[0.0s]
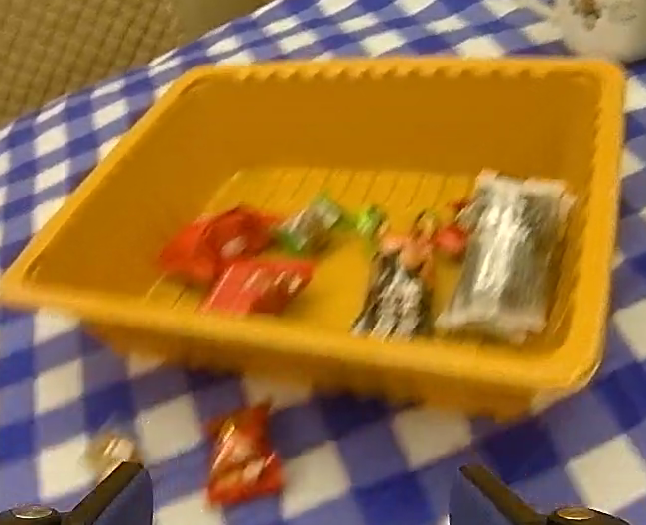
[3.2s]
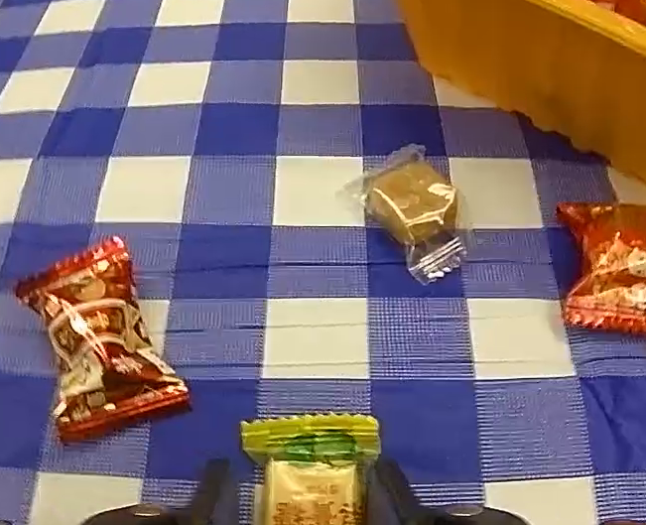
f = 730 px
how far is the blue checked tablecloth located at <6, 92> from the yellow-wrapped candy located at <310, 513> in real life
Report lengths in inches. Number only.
8.4

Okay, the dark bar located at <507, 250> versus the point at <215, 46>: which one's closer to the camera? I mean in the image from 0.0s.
dark bar located at <507, 250>

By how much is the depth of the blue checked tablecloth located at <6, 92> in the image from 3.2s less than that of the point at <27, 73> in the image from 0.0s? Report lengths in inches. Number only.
37.5

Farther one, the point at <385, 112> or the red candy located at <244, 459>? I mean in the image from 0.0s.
point at <385, 112>

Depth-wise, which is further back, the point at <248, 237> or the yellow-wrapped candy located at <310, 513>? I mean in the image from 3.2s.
point at <248, 237>

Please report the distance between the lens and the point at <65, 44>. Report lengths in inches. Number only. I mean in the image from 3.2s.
11.4

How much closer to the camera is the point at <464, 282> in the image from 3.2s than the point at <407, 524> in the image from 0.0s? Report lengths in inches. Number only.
2.6

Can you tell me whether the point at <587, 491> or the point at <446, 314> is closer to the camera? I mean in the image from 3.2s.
point at <587, 491>

